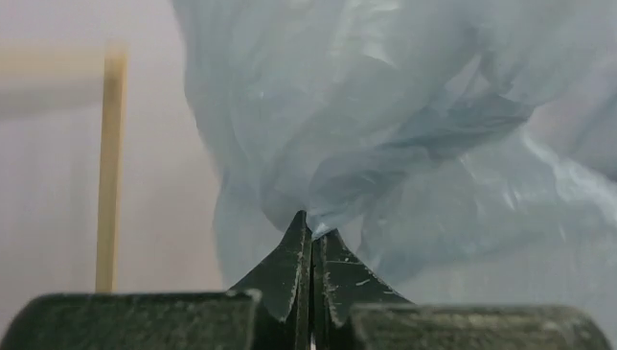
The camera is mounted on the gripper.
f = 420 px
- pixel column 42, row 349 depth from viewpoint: 1.3 in
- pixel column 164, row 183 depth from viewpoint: 30.3 in
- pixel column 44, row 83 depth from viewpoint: 23.6 in
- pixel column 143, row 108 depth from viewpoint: 27.6 in
